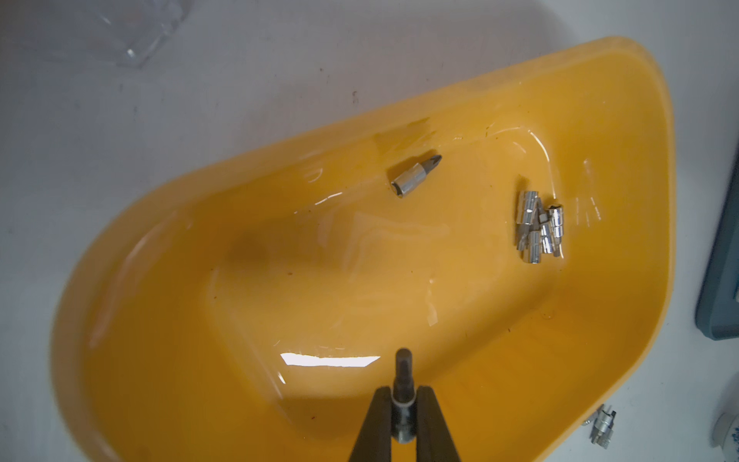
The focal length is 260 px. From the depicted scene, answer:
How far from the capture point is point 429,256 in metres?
0.166

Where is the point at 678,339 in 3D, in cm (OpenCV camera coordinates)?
(37.9, 11.9, 32.8)

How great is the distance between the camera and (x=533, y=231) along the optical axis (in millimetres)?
190

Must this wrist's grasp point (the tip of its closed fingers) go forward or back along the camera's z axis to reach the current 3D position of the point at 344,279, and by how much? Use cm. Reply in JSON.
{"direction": "forward", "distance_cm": 5.1}

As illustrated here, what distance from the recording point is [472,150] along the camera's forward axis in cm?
16.7

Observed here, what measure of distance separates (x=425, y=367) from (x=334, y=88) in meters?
0.170

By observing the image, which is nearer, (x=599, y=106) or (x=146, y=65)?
(x=146, y=65)

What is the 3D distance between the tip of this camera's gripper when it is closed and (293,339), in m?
0.066

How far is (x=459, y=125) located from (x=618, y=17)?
0.181 m

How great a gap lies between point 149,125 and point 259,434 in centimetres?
13.9

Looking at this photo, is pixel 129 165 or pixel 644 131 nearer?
pixel 129 165

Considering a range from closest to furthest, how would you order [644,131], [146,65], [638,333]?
[146,65]
[644,131]
[638,333]

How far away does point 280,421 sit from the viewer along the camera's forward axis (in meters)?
0.141

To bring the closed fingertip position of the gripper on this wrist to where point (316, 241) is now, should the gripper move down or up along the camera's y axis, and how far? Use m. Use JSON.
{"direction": "up", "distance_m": 0.049}

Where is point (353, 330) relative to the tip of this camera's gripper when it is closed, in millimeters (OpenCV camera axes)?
(-17, 0, 58)

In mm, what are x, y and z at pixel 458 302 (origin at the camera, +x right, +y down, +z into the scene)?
(54, 41, 180)

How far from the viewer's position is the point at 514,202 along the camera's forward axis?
0.187 m

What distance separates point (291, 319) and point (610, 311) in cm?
21.0

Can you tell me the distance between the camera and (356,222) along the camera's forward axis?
144 mm

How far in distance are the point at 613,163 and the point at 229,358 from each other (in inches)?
9.25

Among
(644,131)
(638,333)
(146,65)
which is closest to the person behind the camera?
(146,65)

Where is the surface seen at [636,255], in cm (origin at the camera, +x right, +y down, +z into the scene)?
(15.9, 0.9, 16.1)

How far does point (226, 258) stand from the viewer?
12.3cm

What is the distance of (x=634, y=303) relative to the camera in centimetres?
16.8

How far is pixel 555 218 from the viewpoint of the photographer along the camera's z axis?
7.50 inches

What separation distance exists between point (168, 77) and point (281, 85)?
0.146 feet

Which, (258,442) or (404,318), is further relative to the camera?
(404,318)
